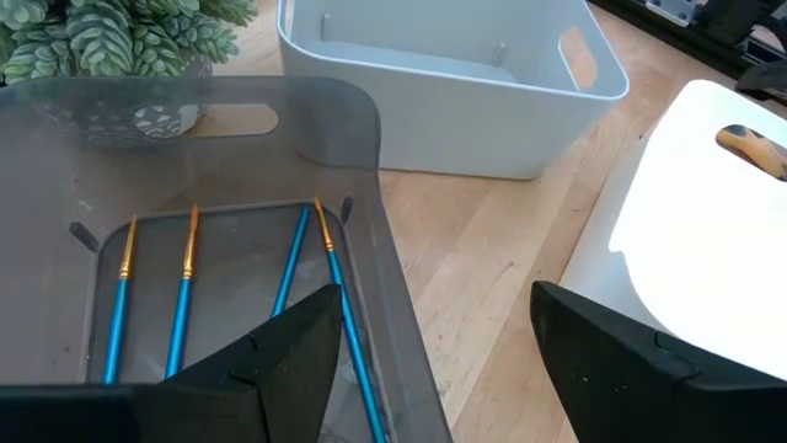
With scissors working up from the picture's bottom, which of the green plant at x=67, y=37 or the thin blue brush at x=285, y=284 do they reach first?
the thin blue brush
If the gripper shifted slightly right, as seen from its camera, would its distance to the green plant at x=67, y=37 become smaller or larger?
larger
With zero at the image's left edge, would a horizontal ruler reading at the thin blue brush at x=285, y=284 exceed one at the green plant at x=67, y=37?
yes
